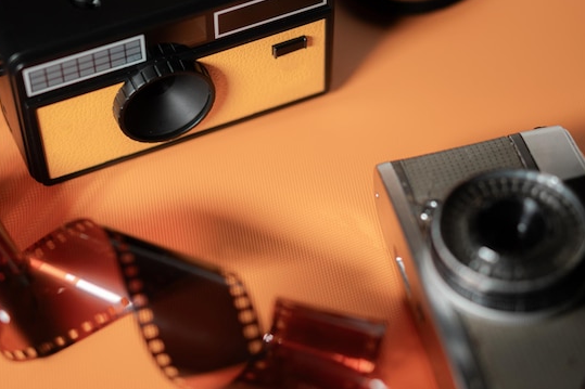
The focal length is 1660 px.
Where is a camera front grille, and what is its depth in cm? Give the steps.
Position in the image: (84, 65)
Edges: (25, 83), (144, 47)
Apparent size = √((144 − 25)² + (83 − 47)²) = 124 px
Real size ≈ 4.1 cm
Distance from the camera = focal length × real size ÷ apparent size = 1660 × 4.1 ÷ 124 = 54.9 cm
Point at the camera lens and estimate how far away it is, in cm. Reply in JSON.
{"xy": [512, 241], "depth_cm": 49.5}
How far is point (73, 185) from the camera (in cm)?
59.2
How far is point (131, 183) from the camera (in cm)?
59.5
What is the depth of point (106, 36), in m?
0.54
